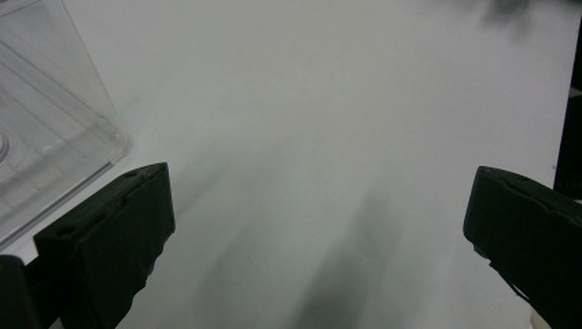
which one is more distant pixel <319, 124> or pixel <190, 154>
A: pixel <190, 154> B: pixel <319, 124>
B

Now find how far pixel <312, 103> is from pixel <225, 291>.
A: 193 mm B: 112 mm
B

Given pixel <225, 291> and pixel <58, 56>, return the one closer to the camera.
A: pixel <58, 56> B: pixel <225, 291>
B

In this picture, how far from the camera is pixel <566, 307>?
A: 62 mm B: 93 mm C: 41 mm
A

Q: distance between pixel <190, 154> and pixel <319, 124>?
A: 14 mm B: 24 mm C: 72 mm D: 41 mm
C

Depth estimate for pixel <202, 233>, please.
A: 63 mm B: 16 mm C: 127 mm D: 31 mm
C

